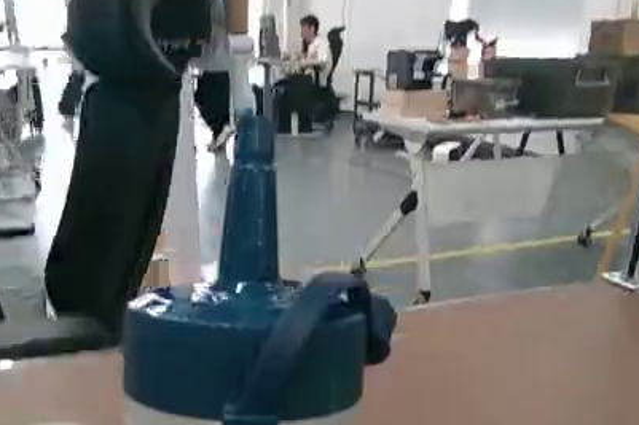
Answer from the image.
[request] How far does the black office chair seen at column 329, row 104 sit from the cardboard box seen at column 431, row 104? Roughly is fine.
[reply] It's about 4.12 metres.
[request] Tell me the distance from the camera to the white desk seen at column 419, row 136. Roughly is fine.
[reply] I'd estimate 2.32 metres.
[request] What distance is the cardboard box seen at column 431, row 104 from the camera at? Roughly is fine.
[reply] Close to 2.39 metres.
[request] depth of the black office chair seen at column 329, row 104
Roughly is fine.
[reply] 6.33 metres or so.
